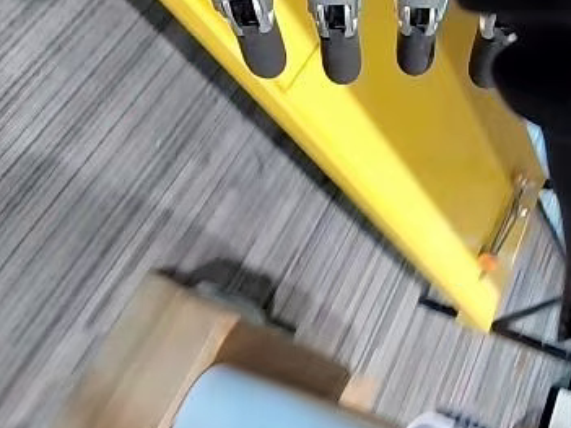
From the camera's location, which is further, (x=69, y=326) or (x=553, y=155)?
(x=69, y=326)

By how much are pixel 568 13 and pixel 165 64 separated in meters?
0.70

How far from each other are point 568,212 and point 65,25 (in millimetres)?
675

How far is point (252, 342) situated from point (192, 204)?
0.23m

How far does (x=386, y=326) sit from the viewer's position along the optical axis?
3.320 ft

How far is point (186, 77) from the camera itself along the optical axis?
2.368ft

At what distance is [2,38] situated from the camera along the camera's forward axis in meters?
0.60

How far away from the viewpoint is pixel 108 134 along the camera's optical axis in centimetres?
67.2

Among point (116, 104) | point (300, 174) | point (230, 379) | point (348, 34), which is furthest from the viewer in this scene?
point (300, 174)

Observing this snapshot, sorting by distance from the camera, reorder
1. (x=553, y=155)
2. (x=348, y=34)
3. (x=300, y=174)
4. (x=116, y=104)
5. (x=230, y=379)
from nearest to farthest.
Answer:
1. (x=553, y=155)
2. (x=348, y=34)
3. (x=230, y=379)
4. (x=116, y=104)
5. (x=300, y=174)

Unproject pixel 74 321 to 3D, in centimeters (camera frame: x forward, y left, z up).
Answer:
(66.9, 24.6, -12.6)

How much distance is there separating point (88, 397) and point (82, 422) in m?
0.03

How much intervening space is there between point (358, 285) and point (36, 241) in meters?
0.54

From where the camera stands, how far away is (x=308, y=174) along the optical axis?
0.86 meters

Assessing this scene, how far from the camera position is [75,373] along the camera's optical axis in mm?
675

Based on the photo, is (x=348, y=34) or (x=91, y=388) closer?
(x=348, y=34)

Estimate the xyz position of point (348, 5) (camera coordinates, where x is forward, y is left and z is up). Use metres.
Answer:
(0.158, -0.020, 0.067)

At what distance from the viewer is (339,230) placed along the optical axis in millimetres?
920

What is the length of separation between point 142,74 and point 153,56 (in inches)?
1.15

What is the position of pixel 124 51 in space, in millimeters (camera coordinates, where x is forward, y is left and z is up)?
(673, 199, 206)

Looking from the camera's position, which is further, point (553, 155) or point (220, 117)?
point (220, 117)

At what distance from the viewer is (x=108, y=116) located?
67.0cm

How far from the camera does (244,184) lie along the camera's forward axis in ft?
2.60
